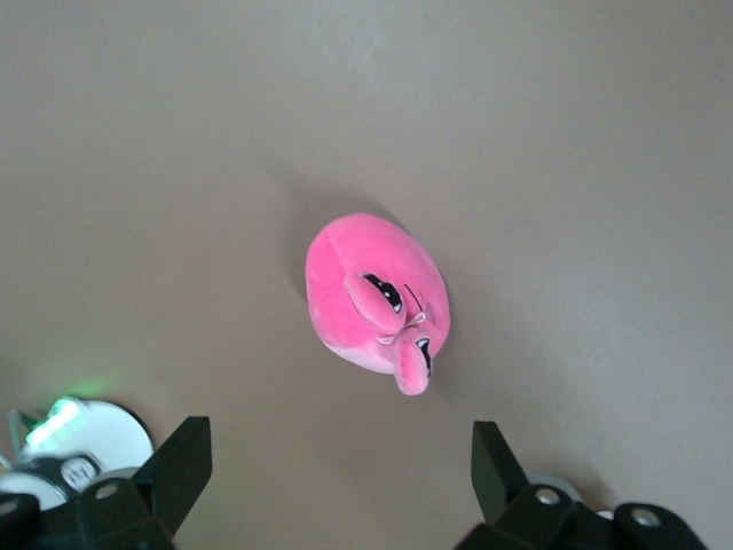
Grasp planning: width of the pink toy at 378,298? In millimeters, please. 173 millimeters
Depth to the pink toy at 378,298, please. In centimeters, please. 37 centimeters
